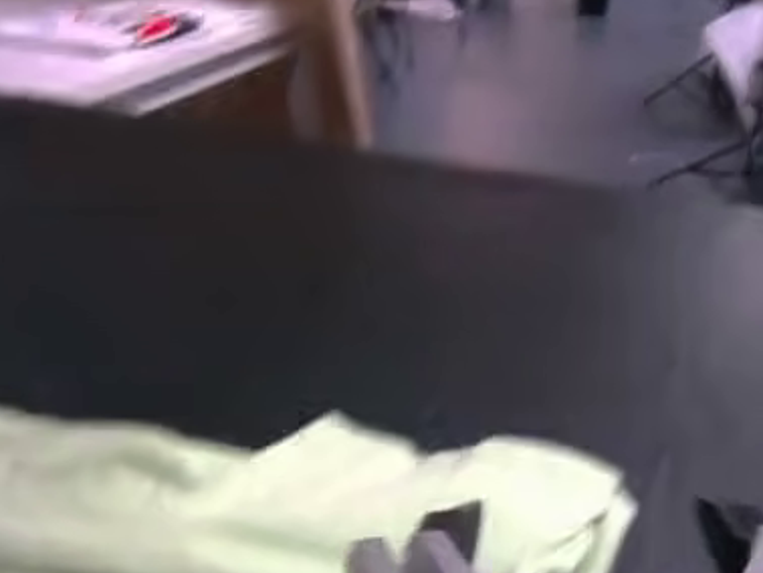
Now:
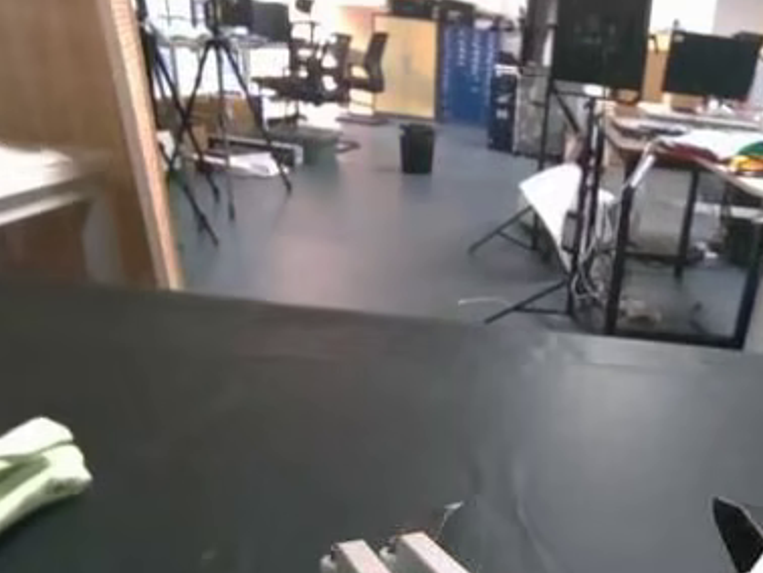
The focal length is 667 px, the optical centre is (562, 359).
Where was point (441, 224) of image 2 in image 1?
[615, 73]
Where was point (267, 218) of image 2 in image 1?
[443, 66]
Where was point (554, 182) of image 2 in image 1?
[743, 25]
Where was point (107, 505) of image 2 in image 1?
[337, 359]
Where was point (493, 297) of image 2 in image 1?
[667, 155]
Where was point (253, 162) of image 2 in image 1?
[430, 5]
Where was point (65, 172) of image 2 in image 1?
[273, 25]
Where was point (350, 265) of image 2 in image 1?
[522, 117]
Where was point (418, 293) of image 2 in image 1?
[589, 149]
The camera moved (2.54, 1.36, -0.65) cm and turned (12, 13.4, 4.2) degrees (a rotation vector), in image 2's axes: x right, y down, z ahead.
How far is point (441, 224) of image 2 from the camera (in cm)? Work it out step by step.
Match in image 1: (615, 73)
Lens distortion: small
Corrected for the turn = (615, 73) rotated by (-12, -13.4, -4.2) degrees = (444, 228)
Shift in y = 228 - 224 = 4 px, too small to triangulate
Depth: about 381.5 cm
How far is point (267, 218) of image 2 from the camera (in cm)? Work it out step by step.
Match in image 1: (443, 66)
Lens distortion: small
Corrected for the turn = (443, 66) rotated by (-12, -13.4, -4.2) degrees = (269, 221)
Shift in y = 221 - 218 = 3 px, too small to triangulate
Depth: about 356.6 cm
